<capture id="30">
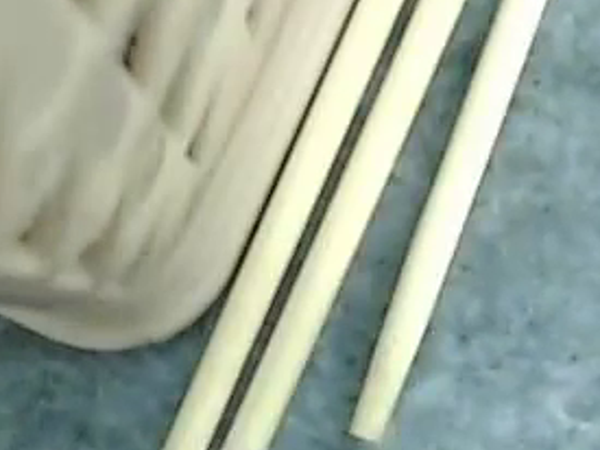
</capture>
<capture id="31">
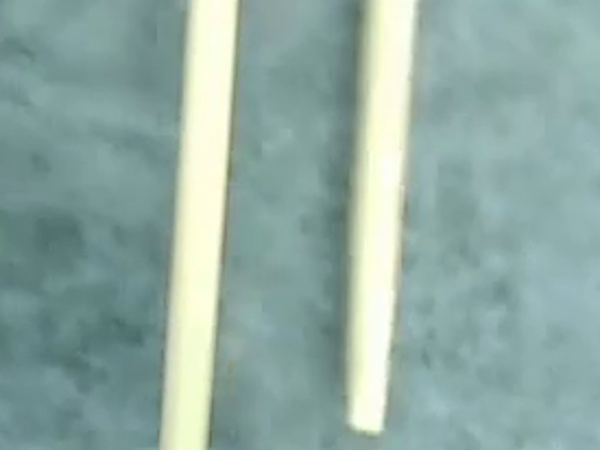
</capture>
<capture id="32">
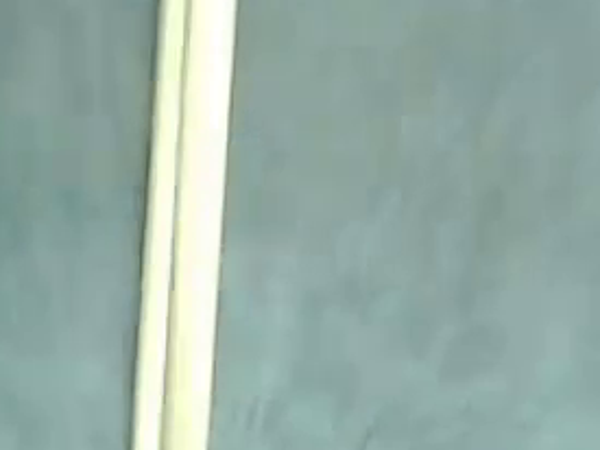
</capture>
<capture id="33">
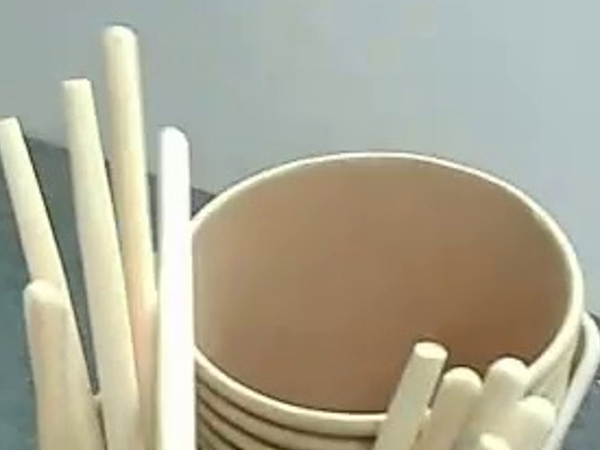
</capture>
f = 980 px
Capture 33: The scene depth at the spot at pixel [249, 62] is 20.0 inches.
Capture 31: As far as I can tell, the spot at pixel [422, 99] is 5.5 inches from the camera.
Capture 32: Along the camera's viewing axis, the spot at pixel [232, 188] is 8.7 inches out.
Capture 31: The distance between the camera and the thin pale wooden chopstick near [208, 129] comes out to 5.4 inches.
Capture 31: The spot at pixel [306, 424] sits 5.4 inches from the camera.
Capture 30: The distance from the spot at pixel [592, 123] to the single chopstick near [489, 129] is 0.6 inches.
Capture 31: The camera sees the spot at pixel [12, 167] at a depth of 5.4 inches.
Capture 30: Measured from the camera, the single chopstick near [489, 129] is 5.7 inches away.
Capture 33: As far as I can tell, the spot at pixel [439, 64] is 17.9 inches from the camera.
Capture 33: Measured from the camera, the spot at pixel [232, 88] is 20.5 inches away.
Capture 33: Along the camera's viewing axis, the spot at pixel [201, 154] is 21.8 inches out.
